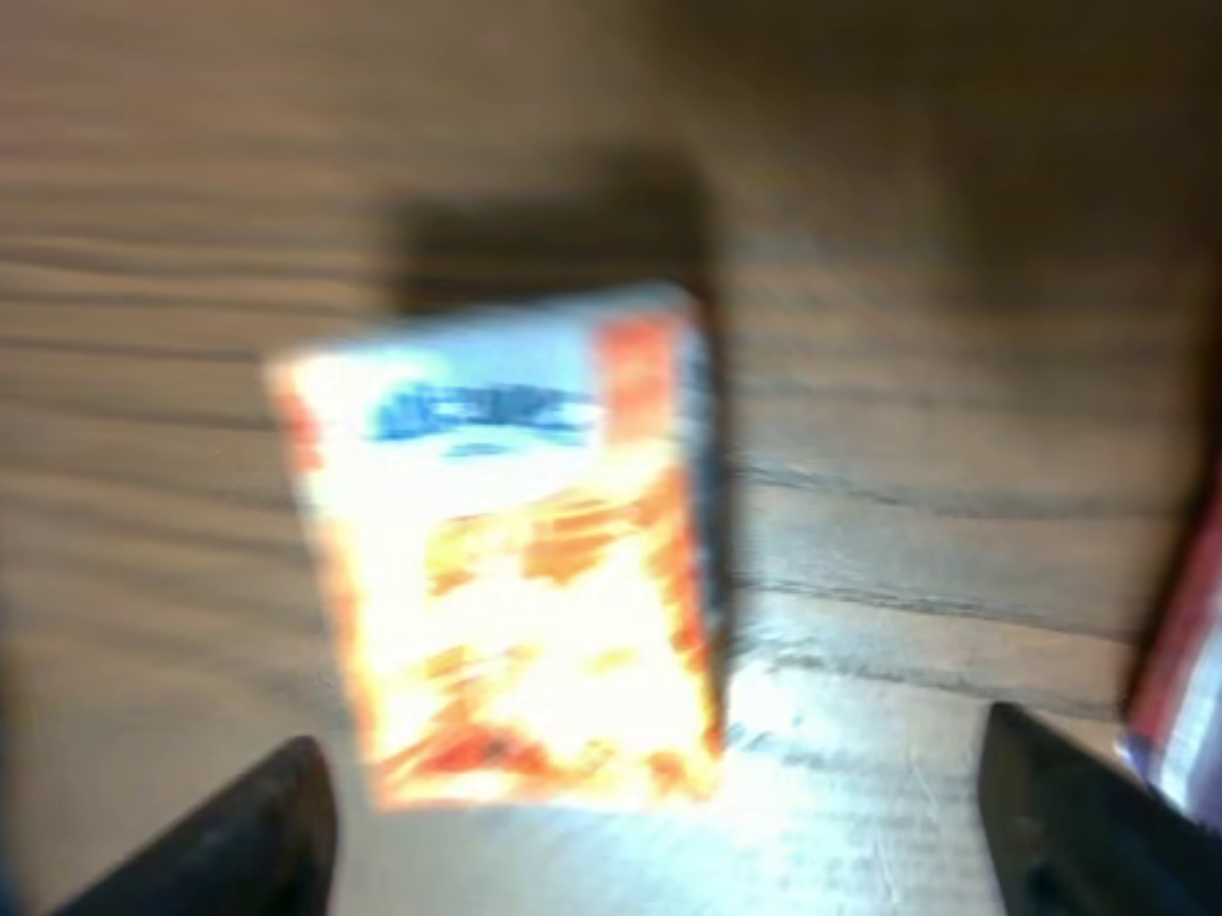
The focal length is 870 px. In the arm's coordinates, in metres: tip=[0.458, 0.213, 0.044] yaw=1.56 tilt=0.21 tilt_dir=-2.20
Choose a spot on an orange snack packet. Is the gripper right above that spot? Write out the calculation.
Orange snack packet: pixel (519, 549)
Going straight down, the gripper lands at: (662, 684)
Error right in the image ≈ -0.018 m
Error up in the image ≈ 0.019 m
Image right, in the arm's axes = (cos(yaw), sin(yaw)) = (cos(1.56), sin(1.56)) = (0.011, 1.000)
Image up, in the arm's axes = (-sin(yaw), cos(yaw)) = (-1.000, 0.011)
Move = error right · image right + error up · image up = -0.018 · (0.011, 1.000) + 0.019 · (-1.000, 0.011) = (-0.019, -0.018) m
Goal = tip + move = (0.458, 0.213) + (-0.019, -0.018) = (0.439, 0.195) m
Distance to move = √((-0.019)² + (-0.018)²) = 0.026 m
Lined up (within 0.02 m)? 0.026 ≥ 0.02, so no
